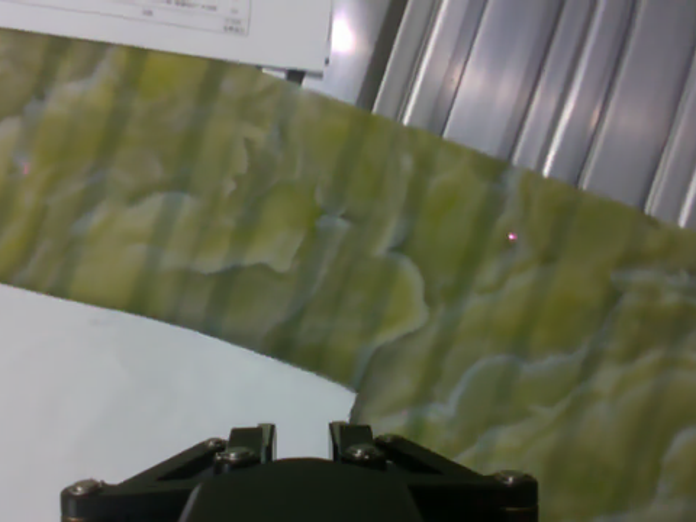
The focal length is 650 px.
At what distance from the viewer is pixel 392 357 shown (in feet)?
1.154

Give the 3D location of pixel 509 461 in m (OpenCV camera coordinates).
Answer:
(0.087, 0.108, 0.360)

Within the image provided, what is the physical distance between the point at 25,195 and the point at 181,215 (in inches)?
3.15

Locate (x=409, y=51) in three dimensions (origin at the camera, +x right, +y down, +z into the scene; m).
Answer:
(0.033, -0.111, 0.350)

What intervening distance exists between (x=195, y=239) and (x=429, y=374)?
0.144 metres

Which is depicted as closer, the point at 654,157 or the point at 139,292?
the point at 139,292

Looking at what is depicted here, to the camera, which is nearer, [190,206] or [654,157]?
[190,206]

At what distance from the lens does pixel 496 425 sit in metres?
0.359

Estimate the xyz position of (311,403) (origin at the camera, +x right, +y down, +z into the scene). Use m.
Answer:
(-0.020, 0.076, 0.347)

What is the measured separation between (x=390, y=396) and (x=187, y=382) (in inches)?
4.24

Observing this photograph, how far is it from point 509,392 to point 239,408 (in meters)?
0.145

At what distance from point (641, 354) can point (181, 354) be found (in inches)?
9.71

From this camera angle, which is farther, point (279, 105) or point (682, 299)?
point (682, 299)

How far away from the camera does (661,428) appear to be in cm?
36.8

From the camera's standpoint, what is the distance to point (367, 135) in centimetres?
34.6

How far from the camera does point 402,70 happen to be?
1.149ft

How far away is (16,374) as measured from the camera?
1.082 feet

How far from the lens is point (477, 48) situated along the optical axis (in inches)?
13.96

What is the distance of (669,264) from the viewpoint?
36.5 centimetres

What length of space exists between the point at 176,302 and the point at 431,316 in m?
0.136

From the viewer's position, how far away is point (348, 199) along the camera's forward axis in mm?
347
